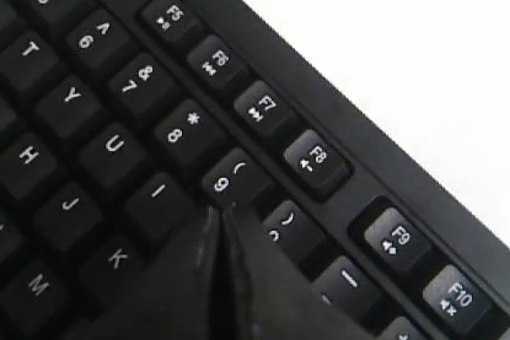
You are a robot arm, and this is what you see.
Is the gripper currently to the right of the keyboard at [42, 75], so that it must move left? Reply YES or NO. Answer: YES
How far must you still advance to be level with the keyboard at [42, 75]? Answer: about 0.063 meters
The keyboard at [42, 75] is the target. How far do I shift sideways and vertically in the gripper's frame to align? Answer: left by 0.048 meters; up by 0.024 meters
